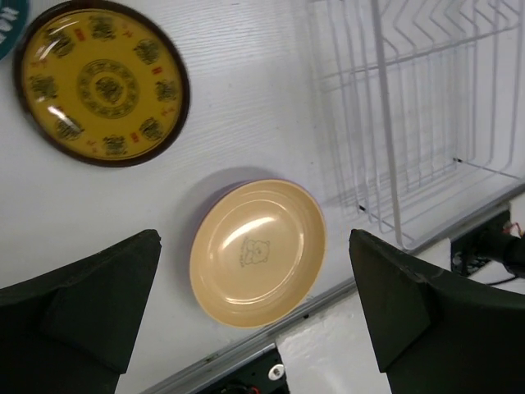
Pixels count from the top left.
[request] how far till the fingertips are even with the yellow plate near (257, 250)
Use a full sentence.
[reply] Along the tool axis, the yellow plate near (257, 250) sits beyond the tool tip by 13.9 centimeters.
